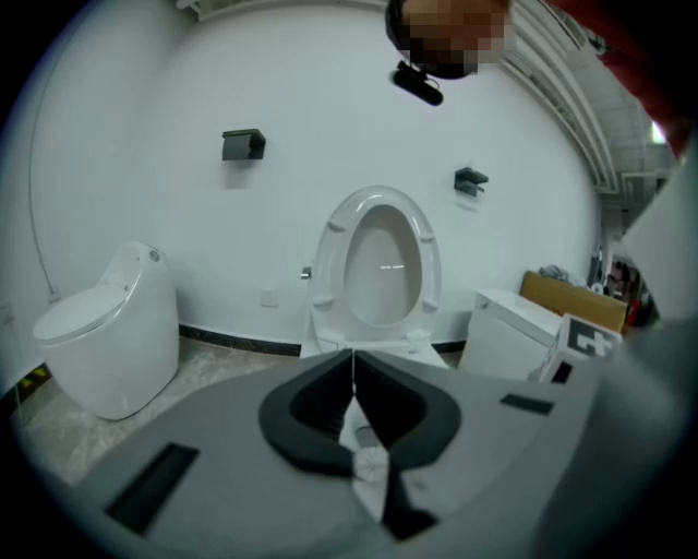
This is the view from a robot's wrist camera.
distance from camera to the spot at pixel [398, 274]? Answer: Approx. 470mm.
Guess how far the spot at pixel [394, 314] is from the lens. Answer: Approx. 457mm.
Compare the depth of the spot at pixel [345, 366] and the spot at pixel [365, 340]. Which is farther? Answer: The spot at pixel [365, 340].
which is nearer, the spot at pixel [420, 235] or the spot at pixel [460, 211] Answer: The spot at pixel [420, 235].
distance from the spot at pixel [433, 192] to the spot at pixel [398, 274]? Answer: Approx. 550mm.
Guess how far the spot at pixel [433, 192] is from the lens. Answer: Approx. 712mm.
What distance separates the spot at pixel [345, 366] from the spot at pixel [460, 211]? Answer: Approx. 972mm.
